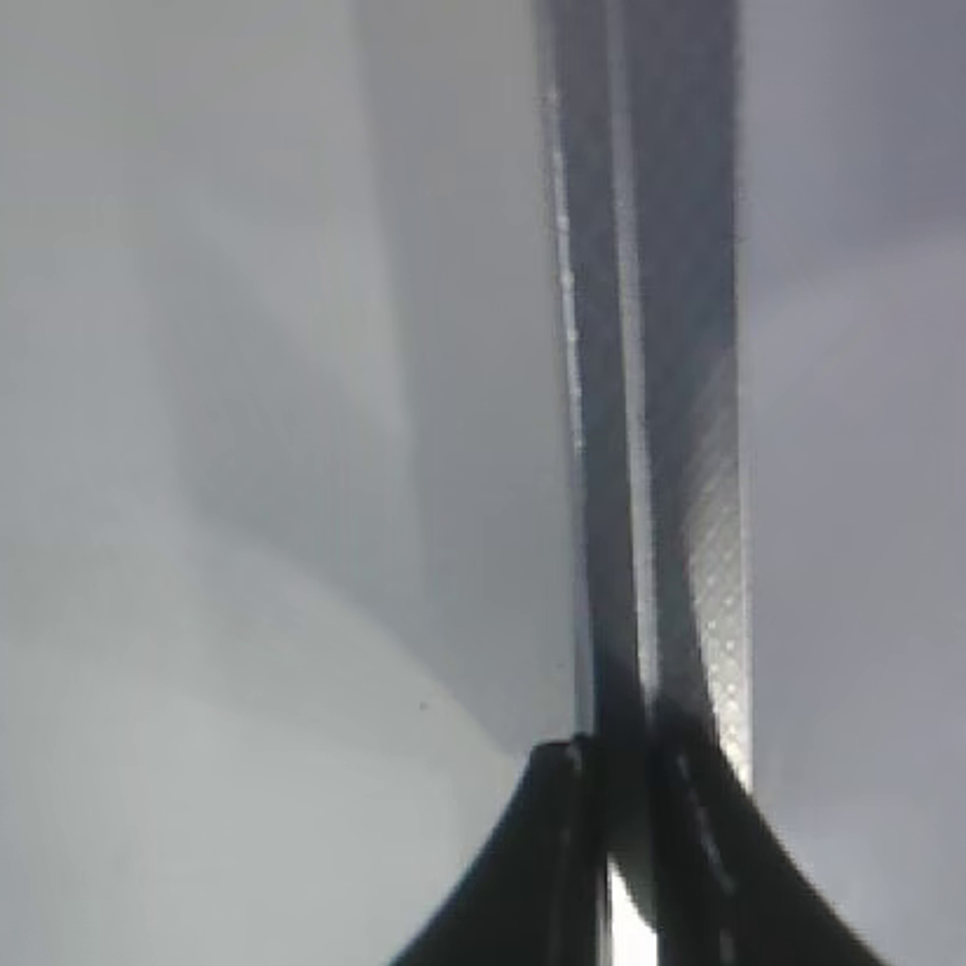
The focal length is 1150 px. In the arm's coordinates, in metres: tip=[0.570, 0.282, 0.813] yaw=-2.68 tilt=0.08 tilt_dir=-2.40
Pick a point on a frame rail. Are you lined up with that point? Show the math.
Frame rail: pixel (664, 467)
Where the gripper would land: (630, 841)
Error right in the picture ≈ 0.002 m
Error up in the picture ≈ 0.042 m
Picture right, in the arm's axes = (cos(yaw), sin(yaw)) = (cos(-2.68), sin(-2.68)) = (-0.895, -0.445)
Picture up, in the arm's axes = (-sin(yaw), cos(yaw)) = (0.445, -0.895)
Move = error right · picture right + error up · picture up = 0.002 · (-0.895, -0.445) + 0.042 · (0.445, -0.895) = (0.017, -0.038) m
Target = tip + move = (0.570, 0.282) + (0.017, -0.038) = (0.587, 0.244) m
Length of the move = √(0.017² + (-0.038)²) = 0.042 m
Lined up (within 0.02 m)? 0.042 ≥ 0.02, so no
